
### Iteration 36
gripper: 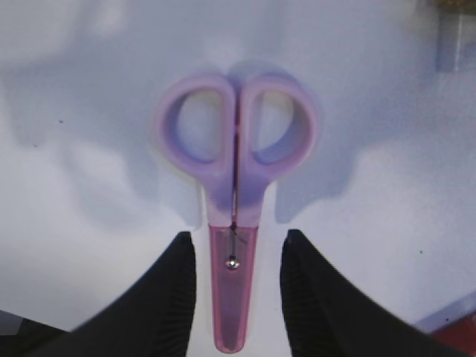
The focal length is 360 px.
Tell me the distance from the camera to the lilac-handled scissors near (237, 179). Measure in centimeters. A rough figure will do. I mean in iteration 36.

about 13 cm

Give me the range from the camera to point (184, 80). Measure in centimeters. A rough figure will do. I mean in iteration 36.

about 12 cm


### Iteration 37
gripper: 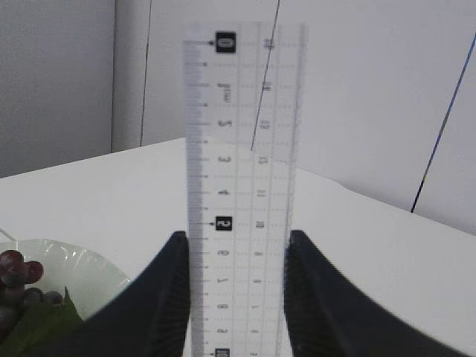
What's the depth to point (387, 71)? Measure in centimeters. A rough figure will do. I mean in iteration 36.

about 12 cm

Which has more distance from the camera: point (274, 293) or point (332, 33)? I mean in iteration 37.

point (332, 33)


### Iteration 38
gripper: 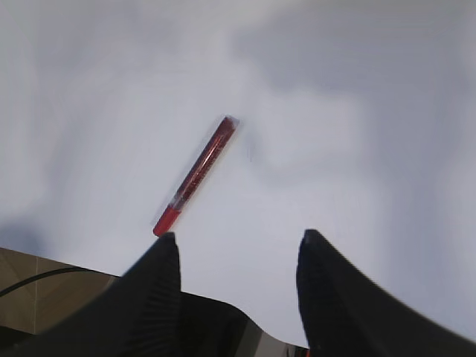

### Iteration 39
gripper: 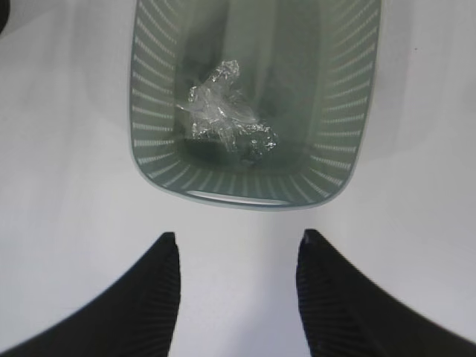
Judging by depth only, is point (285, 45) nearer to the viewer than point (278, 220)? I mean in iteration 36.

yes

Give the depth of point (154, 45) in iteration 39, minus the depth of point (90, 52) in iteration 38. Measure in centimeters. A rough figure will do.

-8 cm

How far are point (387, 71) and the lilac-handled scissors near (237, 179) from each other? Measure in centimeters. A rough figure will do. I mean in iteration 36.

about 6 cm

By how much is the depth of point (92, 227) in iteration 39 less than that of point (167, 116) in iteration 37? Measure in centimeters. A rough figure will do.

78 cm

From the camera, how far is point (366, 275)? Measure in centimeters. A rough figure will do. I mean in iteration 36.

about 15 cm

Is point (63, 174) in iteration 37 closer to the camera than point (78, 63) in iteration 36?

no

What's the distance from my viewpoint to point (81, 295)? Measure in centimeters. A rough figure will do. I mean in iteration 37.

about 36 cm

